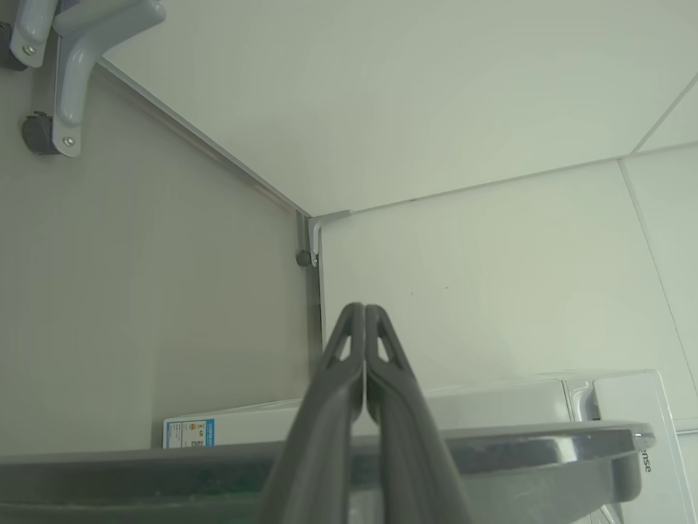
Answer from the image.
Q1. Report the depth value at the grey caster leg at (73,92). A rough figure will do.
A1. 22 inches.

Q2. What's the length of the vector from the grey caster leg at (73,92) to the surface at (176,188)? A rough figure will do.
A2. 11 inches.

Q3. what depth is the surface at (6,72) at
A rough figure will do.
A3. 21 inches.

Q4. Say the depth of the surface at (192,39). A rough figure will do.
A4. 23 inches.

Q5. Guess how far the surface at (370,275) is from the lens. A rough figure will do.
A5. 41 inches.

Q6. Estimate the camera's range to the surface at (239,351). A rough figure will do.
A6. 36 inches.

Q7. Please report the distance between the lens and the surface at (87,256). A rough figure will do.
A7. 24 inches.

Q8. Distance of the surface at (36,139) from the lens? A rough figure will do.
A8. 21 inches.

